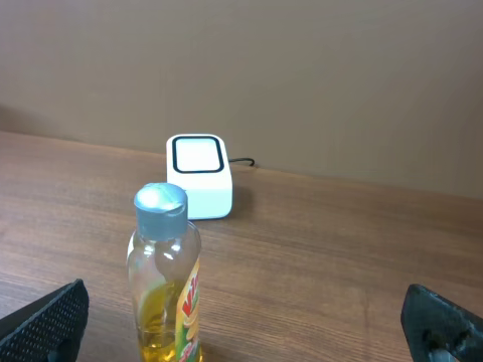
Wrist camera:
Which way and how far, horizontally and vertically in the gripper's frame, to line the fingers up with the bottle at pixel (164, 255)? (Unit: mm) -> left: 49, down: 51
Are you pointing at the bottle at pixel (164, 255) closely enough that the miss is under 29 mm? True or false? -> False.
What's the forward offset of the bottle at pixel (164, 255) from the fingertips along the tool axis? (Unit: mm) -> 86
